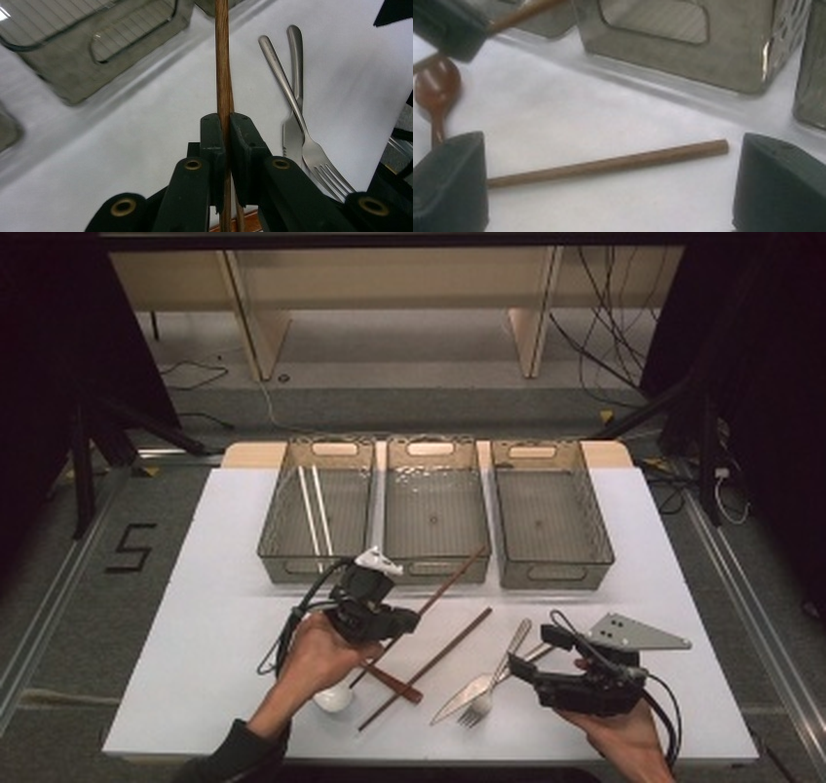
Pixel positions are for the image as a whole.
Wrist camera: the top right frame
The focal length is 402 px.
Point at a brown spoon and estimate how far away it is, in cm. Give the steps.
Location: (438, 90)
Endpoints: (417, 100), (454, 100)
Apparent size = 454 − 417 = 37 px
Physical size ≈ 3.0 cm
Distance from the camera = focal length × physical size / apparent size = 402 × 3.0 / 37 = 32.6 cm
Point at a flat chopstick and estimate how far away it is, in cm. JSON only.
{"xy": [590, 166], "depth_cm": 24.1}
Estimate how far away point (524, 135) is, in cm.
28.0
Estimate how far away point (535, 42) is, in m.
0.367
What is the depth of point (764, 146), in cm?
8.5
